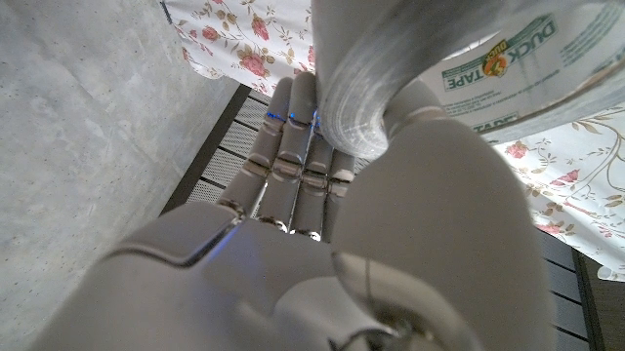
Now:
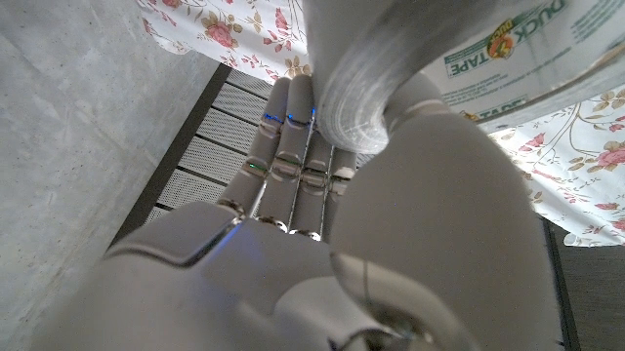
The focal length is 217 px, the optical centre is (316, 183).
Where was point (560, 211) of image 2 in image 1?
[594, 244]
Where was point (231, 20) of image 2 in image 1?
[265, 53]
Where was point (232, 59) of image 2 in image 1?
[263, 86]
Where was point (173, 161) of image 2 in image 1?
[197, 172]
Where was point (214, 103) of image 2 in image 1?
[237, 117]
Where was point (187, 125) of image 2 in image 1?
[211, 137]
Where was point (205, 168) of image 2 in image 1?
[225, 179]
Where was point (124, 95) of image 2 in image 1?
[159, 113]
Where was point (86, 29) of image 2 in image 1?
[132, 57]
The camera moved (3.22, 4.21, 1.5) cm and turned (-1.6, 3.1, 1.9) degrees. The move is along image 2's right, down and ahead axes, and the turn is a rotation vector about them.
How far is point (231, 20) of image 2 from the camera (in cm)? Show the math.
In image 1: (265, 53)
Lens distortion: small, but non-square pixels can throw off triangulation
Estimated depth: about 48.8 cm
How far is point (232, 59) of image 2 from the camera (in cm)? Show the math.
In image 1: (263, 86)
Lens distortion: small, but non-square pixels can throw off triangulation
Estimated depth: about 58.7 cm
